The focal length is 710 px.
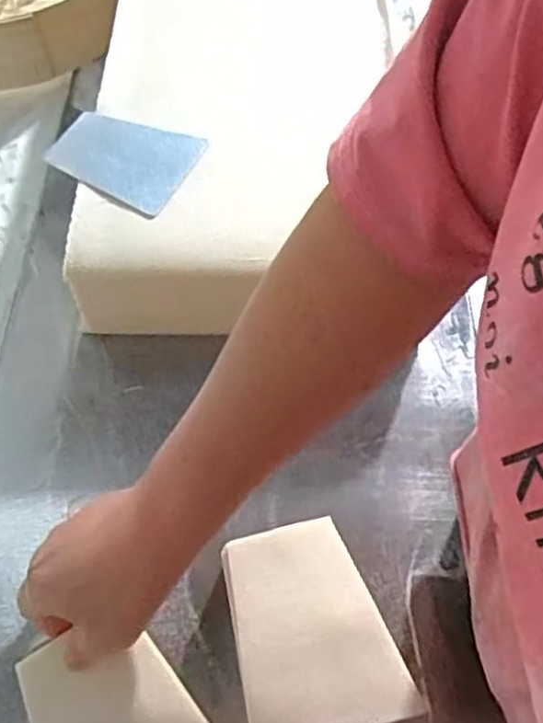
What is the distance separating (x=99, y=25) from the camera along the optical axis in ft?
2.289

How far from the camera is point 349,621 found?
1.326 ft

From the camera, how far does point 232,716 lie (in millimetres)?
420

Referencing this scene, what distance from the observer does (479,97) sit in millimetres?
259

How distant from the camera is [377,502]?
486mm

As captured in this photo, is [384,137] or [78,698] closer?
[384,137]

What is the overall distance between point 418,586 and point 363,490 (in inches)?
2.63

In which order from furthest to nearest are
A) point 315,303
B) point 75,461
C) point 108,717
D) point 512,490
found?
point 75,461 > point 108,717 > point 315,303 > point 512,490

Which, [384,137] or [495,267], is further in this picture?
[384,137]

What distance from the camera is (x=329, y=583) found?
416 millimetres

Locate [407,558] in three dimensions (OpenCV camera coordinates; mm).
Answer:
(85, 123, 468)

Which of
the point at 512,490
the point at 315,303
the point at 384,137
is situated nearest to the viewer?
the point at 512,490

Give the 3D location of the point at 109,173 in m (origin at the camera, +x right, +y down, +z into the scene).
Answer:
(-0.122, -0.142, 0.515)

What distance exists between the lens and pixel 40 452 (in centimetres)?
49.1

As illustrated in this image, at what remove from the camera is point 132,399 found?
519 millimetres

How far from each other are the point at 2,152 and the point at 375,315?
0.505 meters

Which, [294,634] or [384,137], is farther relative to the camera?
[294,634]

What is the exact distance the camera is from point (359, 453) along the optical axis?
0.502 meters

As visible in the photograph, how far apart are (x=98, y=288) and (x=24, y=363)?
0.296 feet

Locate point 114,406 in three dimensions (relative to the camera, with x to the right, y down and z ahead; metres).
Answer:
(-0.114, 0.032, 0.516)

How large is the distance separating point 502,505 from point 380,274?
11.5 cm

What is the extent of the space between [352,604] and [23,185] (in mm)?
469

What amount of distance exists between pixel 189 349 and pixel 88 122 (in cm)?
19.9
